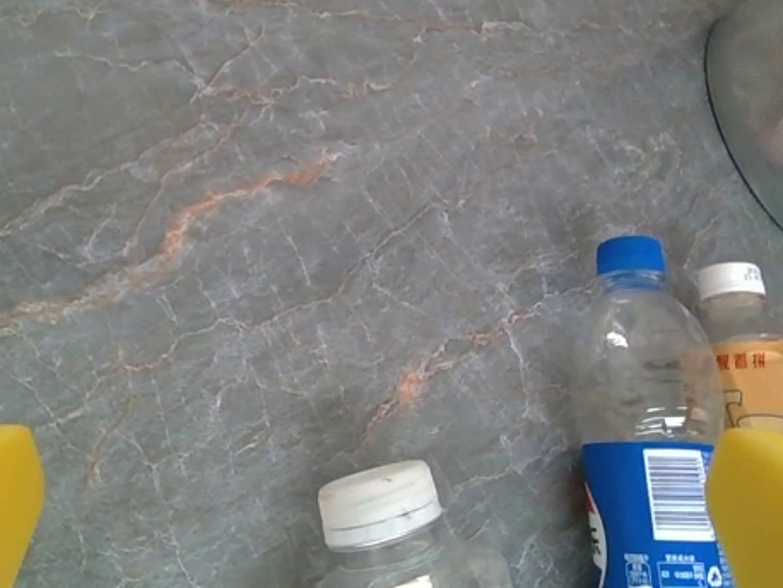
Of the white-capped bottle at <404, 568> and the blue-capped bottle at <648, 388>, which would the gripper's fingertips have to travel farther to reach?
Answer:
The blue-capped bottle
Which horizontal direction in the frame leads the orange bottle at <777, 388> to the blue-capped bottle at <648, 388>?
Answer:
Left
which way does the orange bottle at <777, 388> move in the image to get to the white-capped bottle at <404, 568>, up or down?
Answer:
Down
